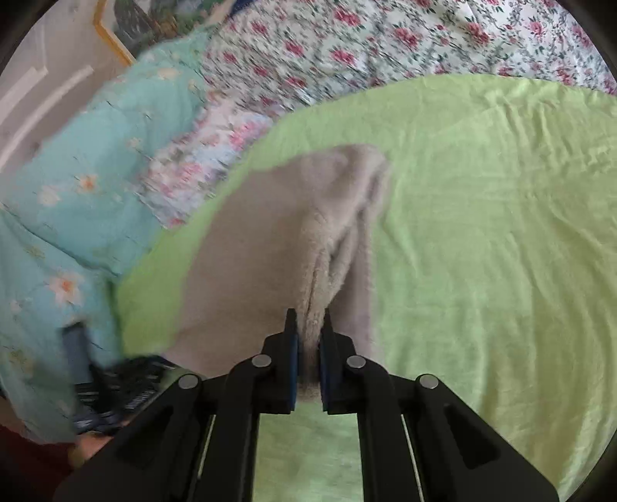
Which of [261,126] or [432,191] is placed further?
[261,126]

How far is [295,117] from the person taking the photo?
1.631 feet

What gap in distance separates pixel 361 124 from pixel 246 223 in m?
0.255

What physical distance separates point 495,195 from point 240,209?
0.937ft

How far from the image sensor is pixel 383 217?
22.6 centimetres

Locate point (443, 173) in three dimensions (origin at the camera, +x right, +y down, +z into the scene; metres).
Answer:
(0.152, -0.090, 0.220)

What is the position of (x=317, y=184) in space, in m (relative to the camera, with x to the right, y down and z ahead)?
(0.012, -0.073, 0.240)

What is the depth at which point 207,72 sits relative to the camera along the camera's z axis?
20.41 inches

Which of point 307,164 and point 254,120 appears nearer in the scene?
point 307,164

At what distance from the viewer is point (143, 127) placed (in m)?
0.459

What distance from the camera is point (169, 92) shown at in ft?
1.550

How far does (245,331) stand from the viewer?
187 mm

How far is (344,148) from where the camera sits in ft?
0.845

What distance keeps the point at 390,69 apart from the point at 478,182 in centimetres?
32.6

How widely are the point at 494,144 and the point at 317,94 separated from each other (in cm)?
42.9

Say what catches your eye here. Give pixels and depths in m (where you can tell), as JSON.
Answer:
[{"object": "turquoise flowered quilt", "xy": [77, 193]}, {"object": "green sheet", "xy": [501, 232], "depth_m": 0.153}]

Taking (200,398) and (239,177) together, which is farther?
(239,177)

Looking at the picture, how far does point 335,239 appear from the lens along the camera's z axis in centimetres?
17.8
